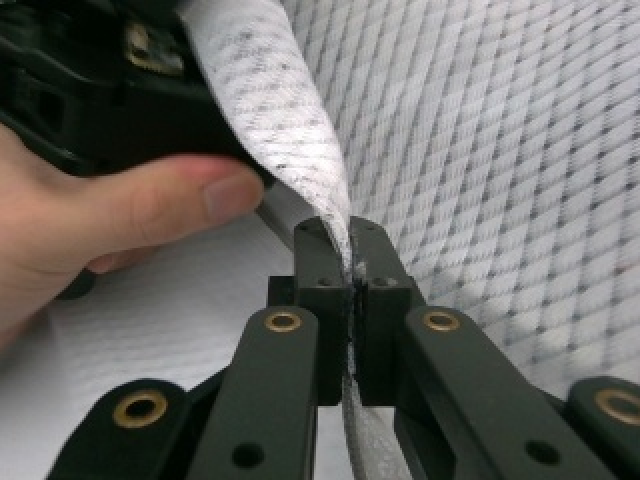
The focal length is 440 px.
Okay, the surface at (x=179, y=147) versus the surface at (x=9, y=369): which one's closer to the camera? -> The surface at (x=179, y=147)
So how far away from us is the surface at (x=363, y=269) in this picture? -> 8.7 cm
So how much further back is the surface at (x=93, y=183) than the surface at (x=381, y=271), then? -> 3.5 cm
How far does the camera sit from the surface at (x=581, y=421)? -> 5.7 cm
